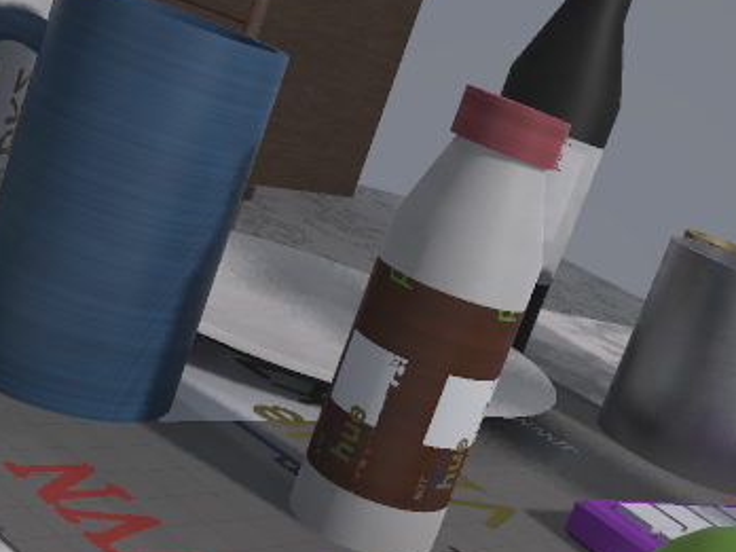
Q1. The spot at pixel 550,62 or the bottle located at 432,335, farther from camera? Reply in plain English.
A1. The spot at pixel 550,62, I'd say.

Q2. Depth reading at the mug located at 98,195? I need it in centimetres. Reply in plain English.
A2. Roughly 35.2 cm from the viewpoint.

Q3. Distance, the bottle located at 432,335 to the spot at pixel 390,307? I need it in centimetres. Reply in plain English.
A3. 1.4 cm or so.

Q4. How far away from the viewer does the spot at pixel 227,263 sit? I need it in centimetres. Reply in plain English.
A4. That's 58.8 cm.

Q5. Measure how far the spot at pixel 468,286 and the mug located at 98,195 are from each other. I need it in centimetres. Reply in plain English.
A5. My estimate is 10.5 cm.

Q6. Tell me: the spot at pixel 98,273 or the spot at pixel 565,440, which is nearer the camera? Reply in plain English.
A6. The spot at pixel 98,273 is closer to the camera.

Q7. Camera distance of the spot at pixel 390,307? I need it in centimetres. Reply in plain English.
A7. Close to 33.3 cm.

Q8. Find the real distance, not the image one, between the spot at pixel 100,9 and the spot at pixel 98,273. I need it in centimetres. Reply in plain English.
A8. Around 7.1 cm, point to point.

